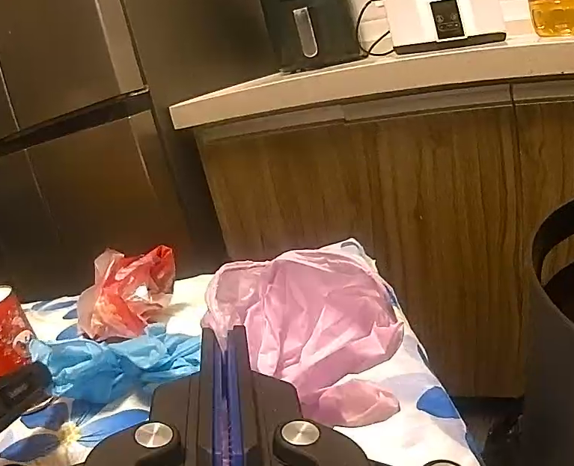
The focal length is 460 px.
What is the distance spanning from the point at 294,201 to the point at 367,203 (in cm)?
14.2

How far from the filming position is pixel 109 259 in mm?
385

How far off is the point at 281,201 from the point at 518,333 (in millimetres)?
533

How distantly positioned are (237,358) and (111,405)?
0.209m

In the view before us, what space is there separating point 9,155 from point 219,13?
635 mm

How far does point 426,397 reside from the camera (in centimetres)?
25.6

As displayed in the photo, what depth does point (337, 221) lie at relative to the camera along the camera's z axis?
858 millimetres

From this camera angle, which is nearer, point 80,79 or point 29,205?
point 80,79

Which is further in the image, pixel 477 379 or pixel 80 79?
pixel 477 379

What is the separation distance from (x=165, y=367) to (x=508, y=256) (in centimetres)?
67.3

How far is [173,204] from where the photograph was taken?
88.6cm

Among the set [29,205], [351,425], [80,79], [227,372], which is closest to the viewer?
[227,372]

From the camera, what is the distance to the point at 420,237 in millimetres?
804

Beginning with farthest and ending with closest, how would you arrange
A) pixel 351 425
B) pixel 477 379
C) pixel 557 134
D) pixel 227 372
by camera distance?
1. pixel 477 379
2. pixel 557 134
3. pixel 351 425
4. pixel 227 372

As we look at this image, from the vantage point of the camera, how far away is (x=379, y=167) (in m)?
0.784

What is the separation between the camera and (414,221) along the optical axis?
0.796 meters

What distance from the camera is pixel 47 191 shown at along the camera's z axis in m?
0.965

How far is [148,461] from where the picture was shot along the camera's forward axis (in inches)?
2.87

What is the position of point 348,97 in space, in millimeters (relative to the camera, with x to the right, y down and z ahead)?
(105, -223, 741)

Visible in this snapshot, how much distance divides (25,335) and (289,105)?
616 millimetres

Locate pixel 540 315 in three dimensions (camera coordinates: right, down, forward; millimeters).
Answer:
(119, 37, 190)

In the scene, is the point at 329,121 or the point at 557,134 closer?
the point at 557,134

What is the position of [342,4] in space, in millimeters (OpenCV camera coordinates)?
(149, -551, 1022)
